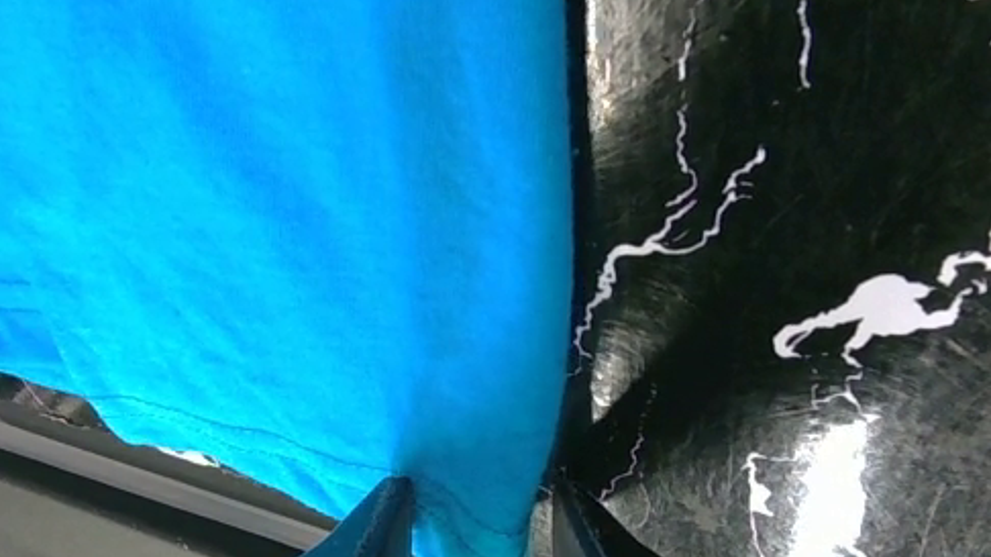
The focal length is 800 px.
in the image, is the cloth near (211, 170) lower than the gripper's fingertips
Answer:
No
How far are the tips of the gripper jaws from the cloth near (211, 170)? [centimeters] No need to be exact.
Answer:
Approx. 7 cm
